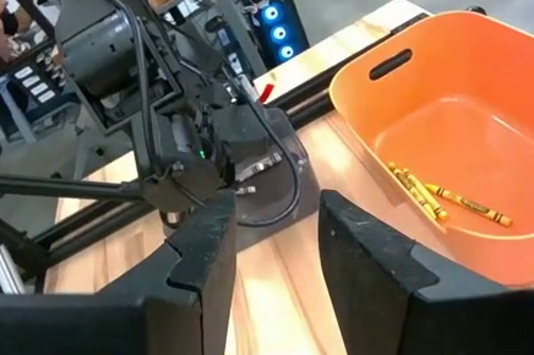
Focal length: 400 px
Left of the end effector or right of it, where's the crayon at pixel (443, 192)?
Right.
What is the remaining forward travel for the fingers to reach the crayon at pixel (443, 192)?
11.3 in.
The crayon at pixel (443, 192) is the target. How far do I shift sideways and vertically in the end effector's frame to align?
Right: 7.9 in, down: 5.6 in.
